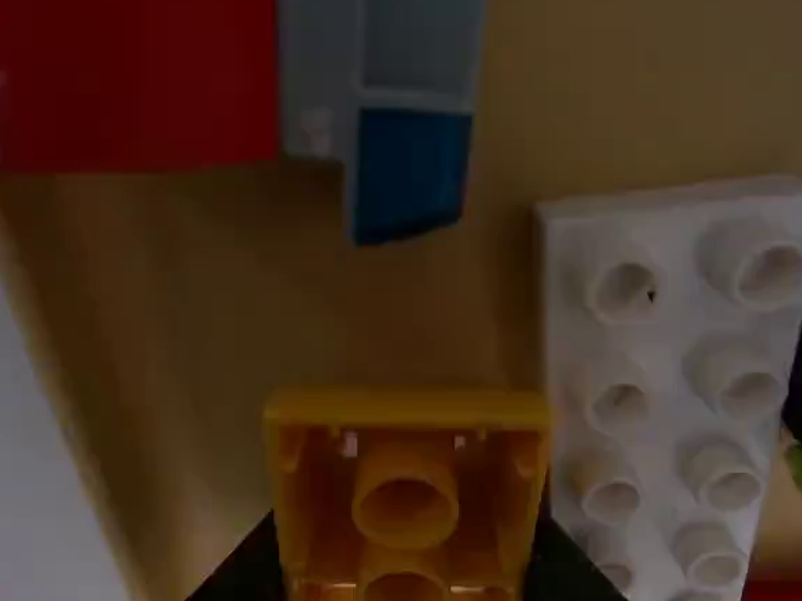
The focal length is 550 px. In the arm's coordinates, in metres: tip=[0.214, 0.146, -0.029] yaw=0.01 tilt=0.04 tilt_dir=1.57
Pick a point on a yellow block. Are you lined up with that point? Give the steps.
Yellow block: at (405, 449)
Where the gripper would land: (405, 519)
Gap right in the image ≈ 0.000 m
Gap up in the image ≈ 0.029 m
Image right, in the arm's axes = (cos(yaw), sin(yaw)) = (cos(0.01), sin(0.01)) = (1.000, 0.010)
Image up, in the arm's axes = (-sin(yaw), cos(yaw)) = (-0.010, 1.000)
Move = gap right × image right + gap up × image up = 0.000 × (1.000, 0.010) + 0.029 × (-0.010, 1.000) = (0.000, 0.029) m
Goal = tip + move = (0.214, 0.146) + (0.000, 0.029) = (0.214, 0.175) m
Length of the move = √(0.000² + 0.029²) = 0.029 m
Lined up (within 0.02 m)? 0.029 ≥ 0.02, so no
